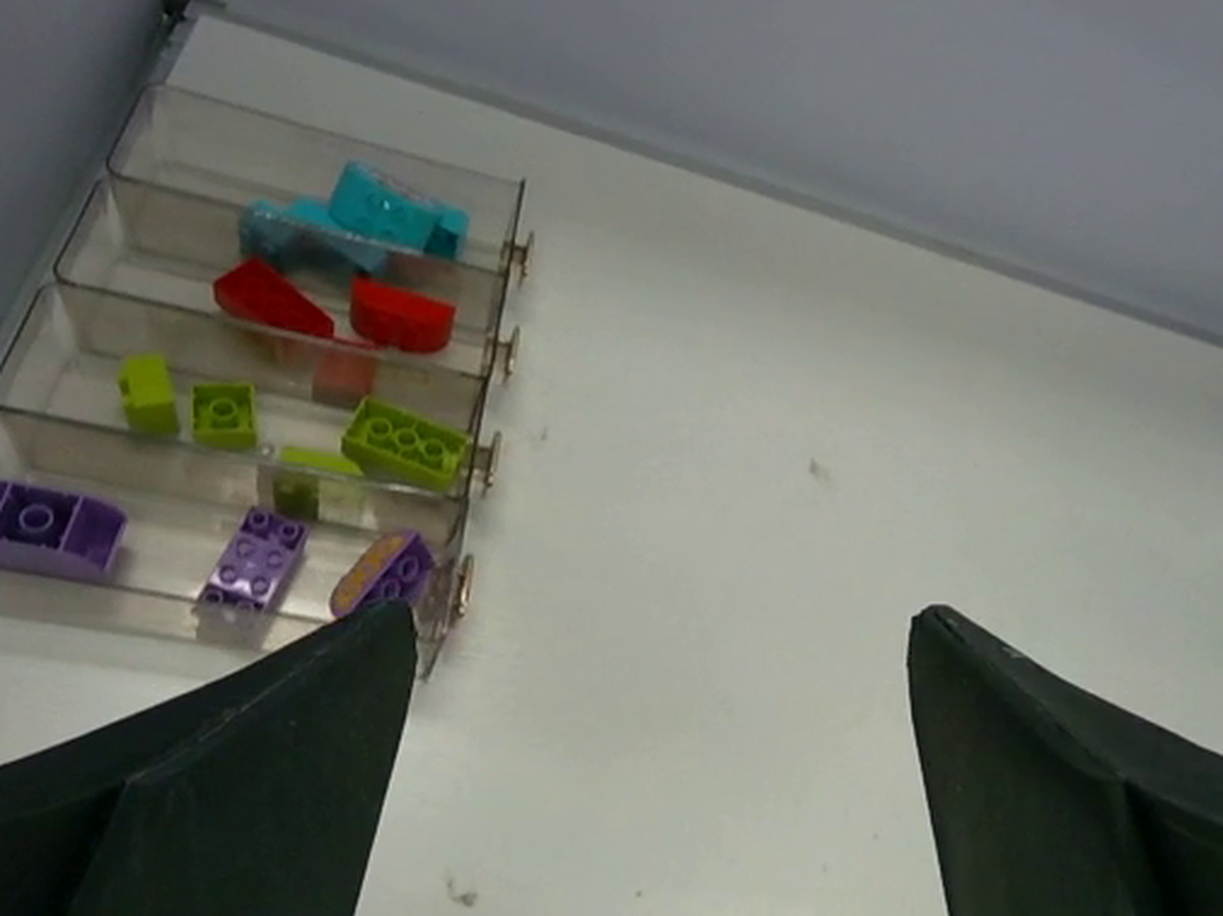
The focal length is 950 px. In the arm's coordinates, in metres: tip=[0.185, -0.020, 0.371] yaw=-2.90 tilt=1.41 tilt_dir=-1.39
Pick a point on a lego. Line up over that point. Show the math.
Lego: pixel (30, 530)
Going straight down, the gripper lands at: (420, 908)
Gap right in the picture ≈ -0.202 m
Gap up in the picture ≈ 0.147 m
Picture right, in the arm's axes = (cos(yaw), sin(yaw)) = (cos(-2.90), sin(-2.90)) = (-0.971, -0.239)
Picture up, in the arm's axes = (-sin(yaw), cos(yaw)) = (0.239, -0.971)
Move = gap right × picture right + gap up × picture up = -0.202 × (-0.971, -0.239) + 0.147 × (0.239, -0.971) = (0.231, -0.094) m
New position = tip + move = (0.185, -0.020) + (0.231, -0.094) = (0.416, -0.114) m
Length of the move = √(0.231² + (-0.094)²) = 0.249 m
Lined up before the move (within 0.02 m)? 0.249 ≥ 0.02, so no
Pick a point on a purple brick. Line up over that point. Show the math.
Purple brick: pixel (250, 578)
Going straight down, the gripper lands at: (420, 908)
Gap right in the picture ≈ -0.107 m
Gap up in the picture ≈ 0.147 m
Picture right, in the arm's axes = (cos(yaw), sin(yaw)) = (cos(-2.90), sin(-2.90)) = (-0.971, -0.239)
Picture up, in the arm's axes = (-sin(yaw), cos(yaw)) = (0.239, -0.971)
Move = gap right × picture right + gap up × picture up = -0.107 × (-0.971, -0.239) + 0.147 × (0.239, -0.971) = (0.139, -0.117) m
New position = tip + move = (0.185, -0.020) + (0.139, -0.117) = (0.324, -0.137) m
Length of the move = √(0.139² + (-0.117)²) = 0.182 m
Lined up before the move (within 0.02 m)? 0.182 ≥ 0.02, so no
